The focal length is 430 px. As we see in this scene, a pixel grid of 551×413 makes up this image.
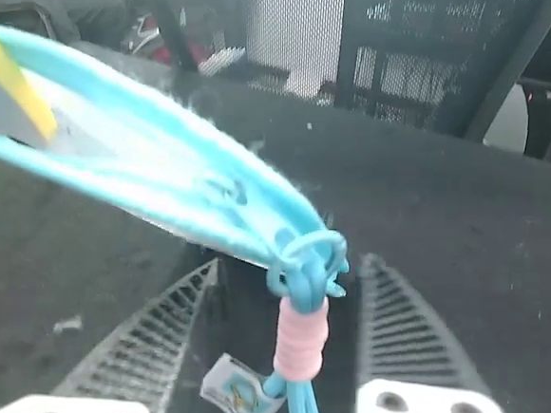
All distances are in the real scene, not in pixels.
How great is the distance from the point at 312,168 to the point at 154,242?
16.1 cm

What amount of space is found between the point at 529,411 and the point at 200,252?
8.22 inches

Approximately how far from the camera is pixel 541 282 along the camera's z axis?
0.294 meters

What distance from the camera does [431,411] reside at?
78 millimetres

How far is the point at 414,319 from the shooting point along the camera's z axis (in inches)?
4.10

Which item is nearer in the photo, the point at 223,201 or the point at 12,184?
the point at 223,201

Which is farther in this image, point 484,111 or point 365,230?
point 484,111

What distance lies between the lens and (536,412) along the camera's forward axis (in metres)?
0.222

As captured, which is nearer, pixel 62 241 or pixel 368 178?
pixel 62 241

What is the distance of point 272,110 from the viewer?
19.10 inches

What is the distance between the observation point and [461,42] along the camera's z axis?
1.401ft

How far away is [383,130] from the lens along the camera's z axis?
1.490ft

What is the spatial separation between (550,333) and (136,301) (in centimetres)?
24.8

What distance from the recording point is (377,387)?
0.081 m

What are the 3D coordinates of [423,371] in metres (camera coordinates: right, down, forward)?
(0.030, 0.034, 0.090)

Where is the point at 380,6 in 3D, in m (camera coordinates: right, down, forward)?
(0.103, -0.197, 0.427)

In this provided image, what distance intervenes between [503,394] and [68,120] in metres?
0.241
